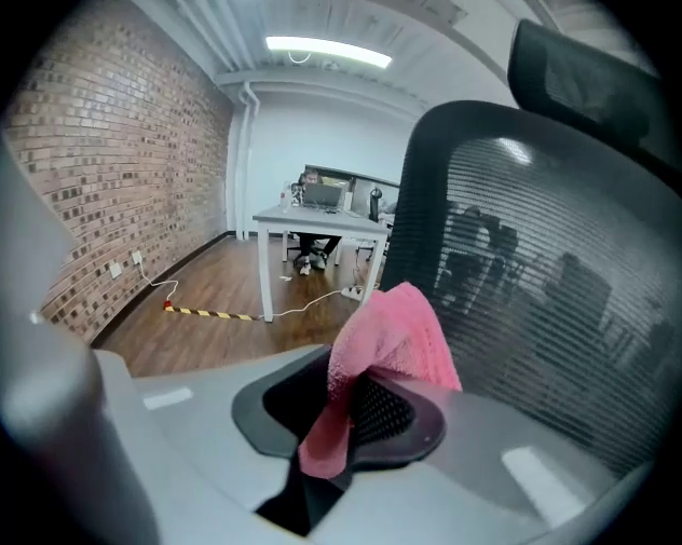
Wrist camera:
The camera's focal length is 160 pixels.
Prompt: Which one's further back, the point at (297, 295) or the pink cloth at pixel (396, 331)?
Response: point at (297, 295)

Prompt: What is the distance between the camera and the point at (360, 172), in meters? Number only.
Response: 2.43

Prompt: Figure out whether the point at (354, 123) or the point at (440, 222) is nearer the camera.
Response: point at (440, 222)

